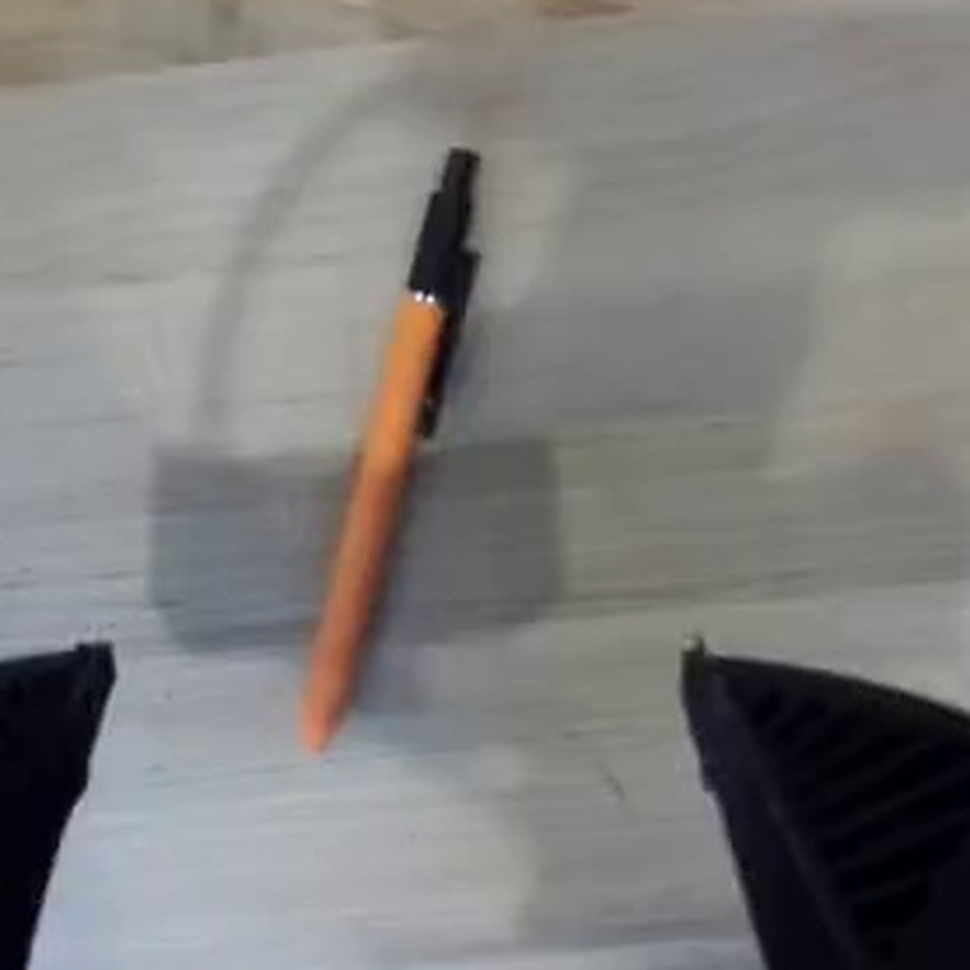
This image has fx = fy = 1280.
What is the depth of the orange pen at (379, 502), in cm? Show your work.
Real size ~ 14.5 cm
Edge pixels: (312, 748), (474, 157)
Size in pixels = sqrt((474 - 312)**2 + (748 - 157)**2) = 613 px
Distance from the camera = focal length * real size / size in pixels = 1280 * 14.5 / 613 = 30.3 cm
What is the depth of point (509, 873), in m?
0.328
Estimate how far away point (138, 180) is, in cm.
29.4
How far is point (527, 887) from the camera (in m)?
0.329
